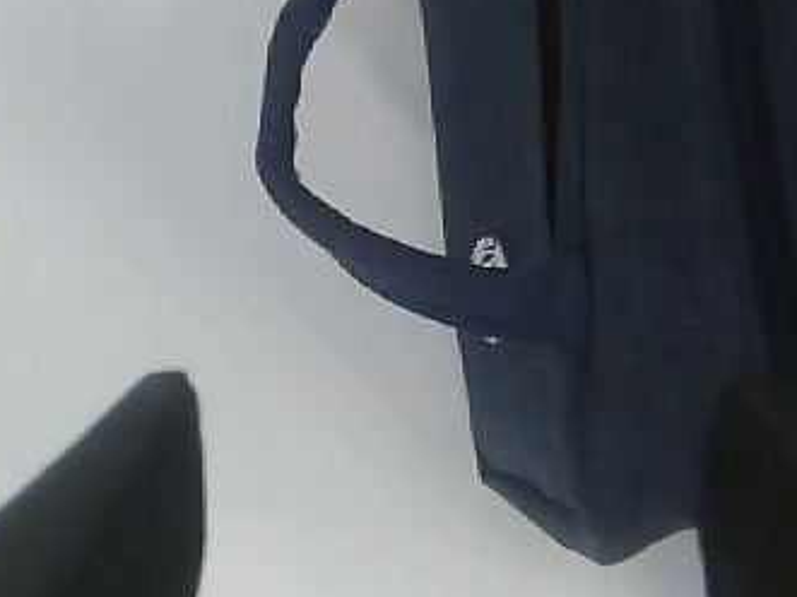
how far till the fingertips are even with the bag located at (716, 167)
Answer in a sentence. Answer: The bag located at (716, 167) lies ahead of the gripper tips, along the gripper axis, by 17.9 centimetres.
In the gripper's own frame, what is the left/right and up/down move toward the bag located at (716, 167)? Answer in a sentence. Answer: Aligning the claw with the bag located at (716, 167) in the gripper's own frame takes 6.9 centimetres right and 4.2 centimetres down.
